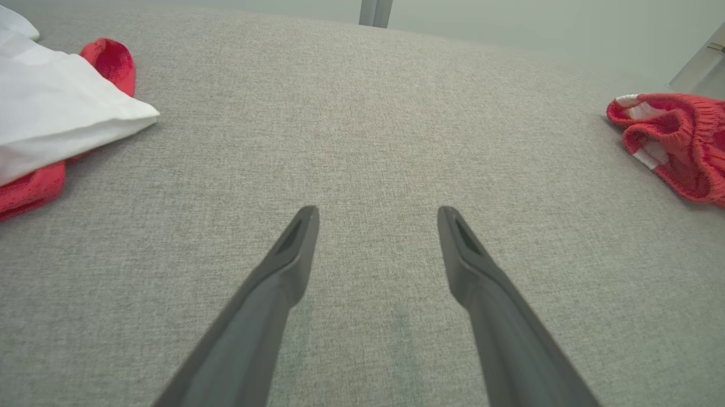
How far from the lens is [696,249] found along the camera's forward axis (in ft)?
0.684

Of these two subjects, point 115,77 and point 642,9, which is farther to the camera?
point 642,9

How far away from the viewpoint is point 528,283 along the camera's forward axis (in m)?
0.167

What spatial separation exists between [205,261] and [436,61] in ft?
0.939

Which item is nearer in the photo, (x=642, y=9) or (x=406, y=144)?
(x=406, y=144)

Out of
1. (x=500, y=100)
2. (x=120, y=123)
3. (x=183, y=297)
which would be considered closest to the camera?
(x=183, y=297)

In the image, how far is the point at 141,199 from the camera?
0.153 metres

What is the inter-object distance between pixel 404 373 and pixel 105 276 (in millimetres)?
139

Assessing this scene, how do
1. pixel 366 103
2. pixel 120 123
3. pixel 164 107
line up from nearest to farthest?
pixel 120 123 < pixel 164 107 < pixel 366 103

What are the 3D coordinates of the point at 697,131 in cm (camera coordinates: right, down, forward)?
(26.8, -5.8, 21.9)

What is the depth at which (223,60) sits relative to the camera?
0.792 feet

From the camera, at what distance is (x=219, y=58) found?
0.242 metres

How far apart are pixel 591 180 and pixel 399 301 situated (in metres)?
0.193

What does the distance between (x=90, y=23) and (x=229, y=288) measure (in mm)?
289

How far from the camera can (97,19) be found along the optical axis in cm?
25.7

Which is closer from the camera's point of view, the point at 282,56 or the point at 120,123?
the point at 120,123

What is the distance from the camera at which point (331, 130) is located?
20.9cm

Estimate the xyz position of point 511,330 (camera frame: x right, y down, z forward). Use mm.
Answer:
(34, 29, 67)

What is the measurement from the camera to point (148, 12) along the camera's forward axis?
279mm

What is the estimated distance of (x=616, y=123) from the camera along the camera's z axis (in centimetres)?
28.8

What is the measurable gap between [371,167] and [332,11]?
57.4 cm

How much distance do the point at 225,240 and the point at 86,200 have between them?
0.073 metres

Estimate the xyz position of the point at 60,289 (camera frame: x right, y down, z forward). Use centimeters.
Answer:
(-12.9, 3.7, 12.4)
